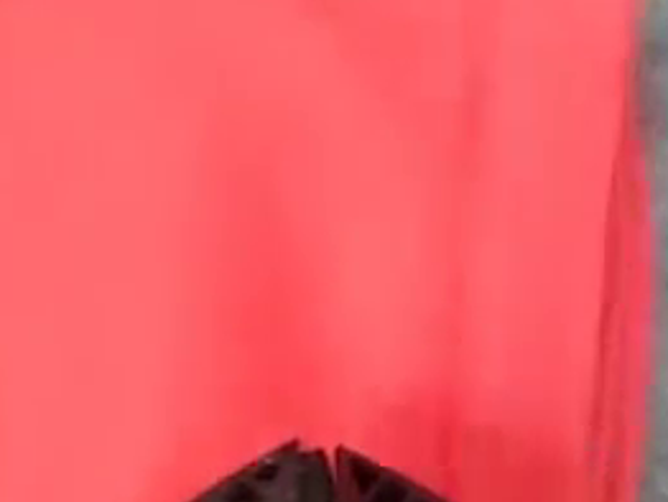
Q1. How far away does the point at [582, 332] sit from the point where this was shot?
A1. It's 152mm away.

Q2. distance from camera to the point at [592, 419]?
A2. The point at [592, 419] sits about 152mm away.

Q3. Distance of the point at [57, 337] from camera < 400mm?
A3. Yes.

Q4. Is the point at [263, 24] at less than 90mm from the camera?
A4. No.

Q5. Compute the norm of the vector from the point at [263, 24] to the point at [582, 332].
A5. It comes to 60mm.

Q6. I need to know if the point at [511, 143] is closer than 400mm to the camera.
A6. Yes.

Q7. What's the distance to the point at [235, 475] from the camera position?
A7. I'd say 126mm.

